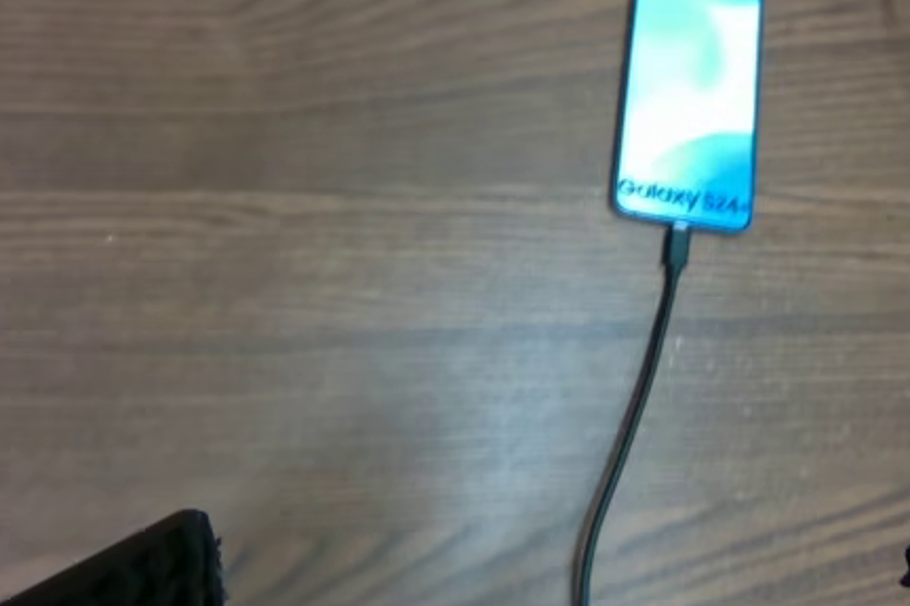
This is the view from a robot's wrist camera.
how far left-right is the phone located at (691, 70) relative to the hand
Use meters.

Right: 0.077 meters

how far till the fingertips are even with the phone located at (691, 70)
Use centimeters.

32.4 centimeters

